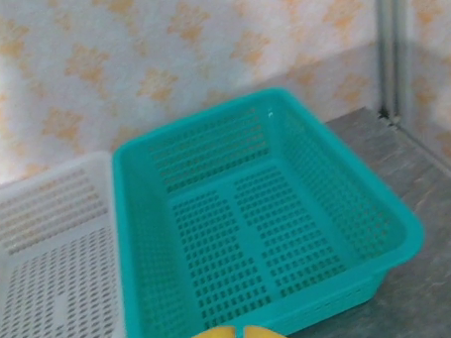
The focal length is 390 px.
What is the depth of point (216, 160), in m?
0.587
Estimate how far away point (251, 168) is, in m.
0.599
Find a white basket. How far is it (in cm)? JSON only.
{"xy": [24, 320], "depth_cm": 50.1}
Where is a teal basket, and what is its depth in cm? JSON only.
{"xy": [255, 221], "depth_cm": 52.1}
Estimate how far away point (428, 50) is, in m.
0.534
